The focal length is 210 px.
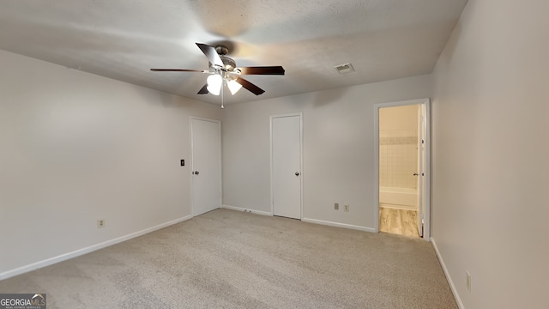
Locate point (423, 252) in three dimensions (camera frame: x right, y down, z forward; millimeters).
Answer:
(1905, 1257, 2680)

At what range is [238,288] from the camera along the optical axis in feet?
6.73

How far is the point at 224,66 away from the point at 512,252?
236 centimetres

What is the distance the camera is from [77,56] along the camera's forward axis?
2.33 metres

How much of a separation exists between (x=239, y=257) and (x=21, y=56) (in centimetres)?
335

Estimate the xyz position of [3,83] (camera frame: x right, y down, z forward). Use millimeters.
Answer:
(-2845, -744, 2201)

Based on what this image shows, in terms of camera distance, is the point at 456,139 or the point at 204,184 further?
the point at 204,184

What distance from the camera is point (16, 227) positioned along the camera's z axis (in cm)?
227

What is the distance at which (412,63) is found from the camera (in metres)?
2.57

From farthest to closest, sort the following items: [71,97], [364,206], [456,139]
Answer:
[364,206], [71,97], [456,139]

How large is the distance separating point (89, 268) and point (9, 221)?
0.93 meters

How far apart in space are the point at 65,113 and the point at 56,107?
0.10m

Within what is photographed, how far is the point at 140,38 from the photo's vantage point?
196 centimetres

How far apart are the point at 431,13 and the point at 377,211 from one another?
2.68 metres

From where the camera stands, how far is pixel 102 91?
292 centimetres

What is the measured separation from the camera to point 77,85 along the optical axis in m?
2.71

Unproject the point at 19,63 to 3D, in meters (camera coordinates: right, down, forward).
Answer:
(-2.79, -1.00, 2.29)

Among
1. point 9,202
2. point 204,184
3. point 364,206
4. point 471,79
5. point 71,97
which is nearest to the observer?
point 471,79

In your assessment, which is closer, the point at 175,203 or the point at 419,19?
the point at 419,19

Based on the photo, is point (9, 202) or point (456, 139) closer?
point (456, 139)

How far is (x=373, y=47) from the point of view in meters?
2.18

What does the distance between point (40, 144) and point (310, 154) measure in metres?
3.69

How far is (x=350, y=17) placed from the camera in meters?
1.68
